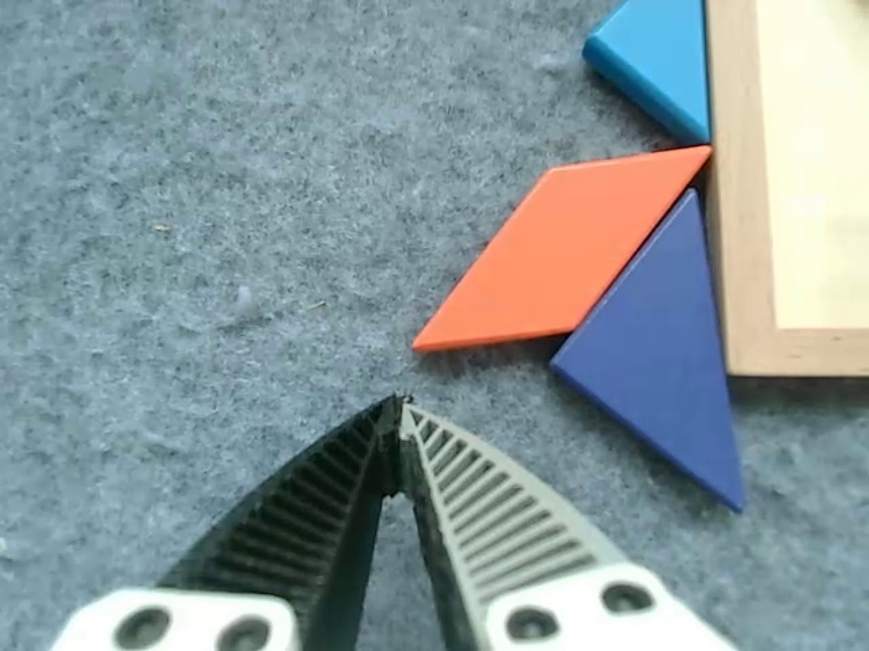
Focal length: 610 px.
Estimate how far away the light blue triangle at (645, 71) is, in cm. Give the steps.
True size: about 2.2 cm
Opposite edges: (596, 71), (706, 71)
Apparent size = 706 - 596 = 110 px
Depth = focal length * true size / apparent size = 610 * 2.2 / 110 = 12.2 cm
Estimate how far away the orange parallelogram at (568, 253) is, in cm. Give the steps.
True size: about 2.5 cm
Opposite edges: (513, 210), (608, 284)
Apparent size = sqrt((608 - 513)^2 + (284 - 210)^2) = 120 px
Depth = focal length * true size / apparent size = 610 * 2.5 / 120 = 12.7 cm
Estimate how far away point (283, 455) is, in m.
0.139
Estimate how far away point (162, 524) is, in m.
0.140
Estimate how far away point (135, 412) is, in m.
0.144
